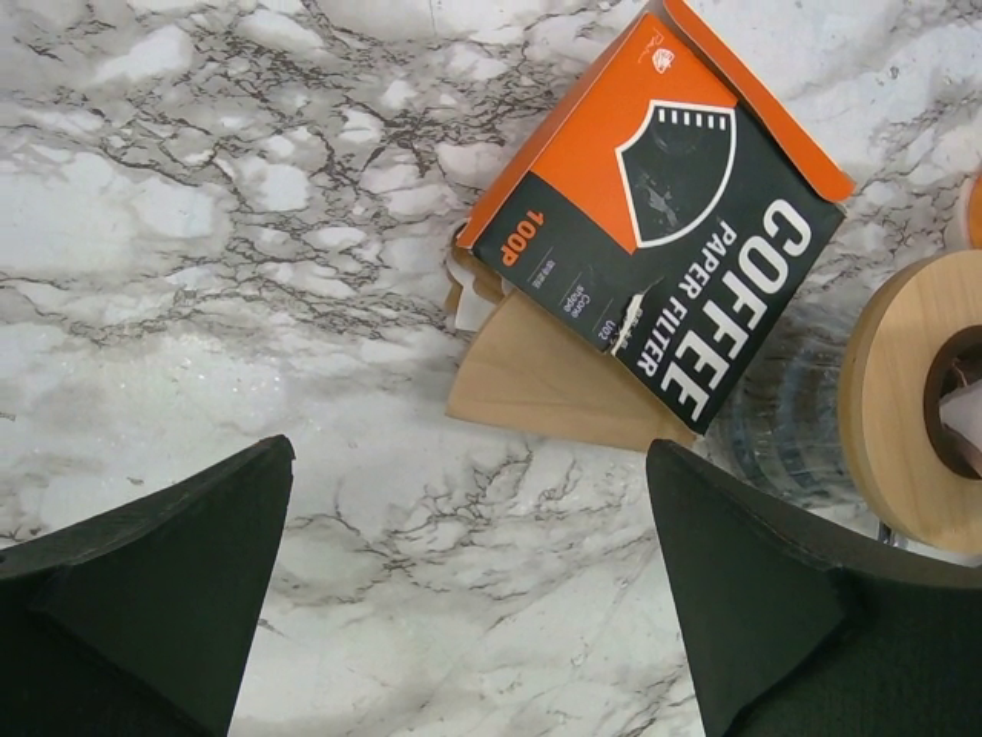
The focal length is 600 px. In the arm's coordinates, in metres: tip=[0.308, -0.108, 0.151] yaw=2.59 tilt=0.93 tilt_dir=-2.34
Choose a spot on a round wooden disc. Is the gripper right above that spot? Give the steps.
Round wooden disc: pixel (929, 303)
Where the gripper would land: (401, 422)
Gap right in the image ~ 0.185 m
Gap up in the image ~ 0.048 m
Image right, in the arm's axes = (cos(yaw), sin(yaw)) = (cos(2.59), sin(2.59)) = (-0.852, 0.524)
Image up, in the arm's axes = (-sin(yaw), cos(yaw)) = (-0.524, -0.852)
Move = gap right * image right + gap up * image up = 0.185 * (-0.852, 0.524) + 0.048 * (-0.524, -0.852) = (-0.183, 0.056) m
Goal = tip + move = (0.308, -0.108) + (-0.183, 0.056) = (0.125, -0.052) m
Length of the move = sqrt((-0.183)**2 + 0.056**2) = 0.191 m
Lined up (within 0.02 m)? 0.191 >= 0.02, so no
